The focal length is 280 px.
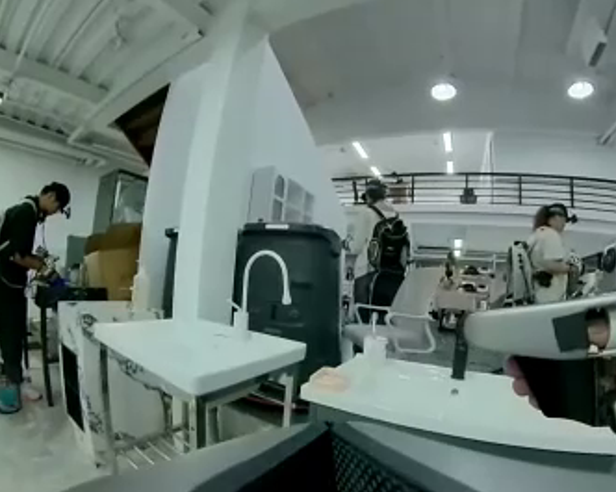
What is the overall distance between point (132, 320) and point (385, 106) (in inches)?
272.99

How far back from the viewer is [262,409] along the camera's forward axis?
134.3 centimetres

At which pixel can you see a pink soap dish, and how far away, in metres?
(331, 377), 0.648 metres

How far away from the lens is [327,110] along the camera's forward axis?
702.3cm

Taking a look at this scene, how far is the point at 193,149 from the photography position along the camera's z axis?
146.8 cm

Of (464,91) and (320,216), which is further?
(464,91)

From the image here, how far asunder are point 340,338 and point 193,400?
122.5cm

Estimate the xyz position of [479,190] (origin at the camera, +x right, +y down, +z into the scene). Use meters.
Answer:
(3.887, -1.385, 5.815)

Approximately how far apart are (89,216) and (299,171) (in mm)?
3049

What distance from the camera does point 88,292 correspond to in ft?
5.754

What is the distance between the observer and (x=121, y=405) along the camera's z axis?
3.823 ft

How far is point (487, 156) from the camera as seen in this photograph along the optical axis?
232.68 inches

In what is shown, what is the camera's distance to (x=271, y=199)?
114.49 inches

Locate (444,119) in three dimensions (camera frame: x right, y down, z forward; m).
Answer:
(3.077, -3.010, 5.939)

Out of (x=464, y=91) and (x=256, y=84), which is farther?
(x=464, y=91)

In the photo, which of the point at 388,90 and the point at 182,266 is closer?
the point at 182,266

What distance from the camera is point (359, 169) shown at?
7496mm

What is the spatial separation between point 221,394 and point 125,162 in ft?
13.934
